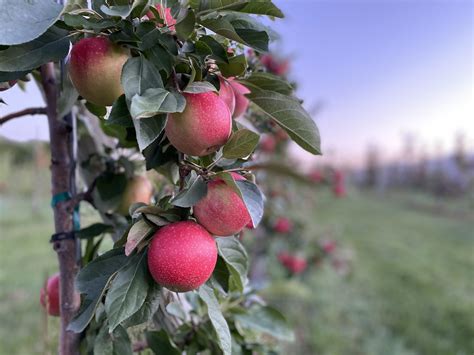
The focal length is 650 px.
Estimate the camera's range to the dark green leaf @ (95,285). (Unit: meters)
About 0.712 m from the camera.

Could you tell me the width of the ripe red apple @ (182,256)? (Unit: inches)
Just about 2.9 in.

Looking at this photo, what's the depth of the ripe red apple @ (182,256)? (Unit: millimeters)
Looks like 654 mm.

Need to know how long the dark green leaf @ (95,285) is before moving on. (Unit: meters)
Around 0.100 m long.

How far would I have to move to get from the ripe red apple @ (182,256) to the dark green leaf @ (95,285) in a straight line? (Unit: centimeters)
Best guess: 12.2 cm.

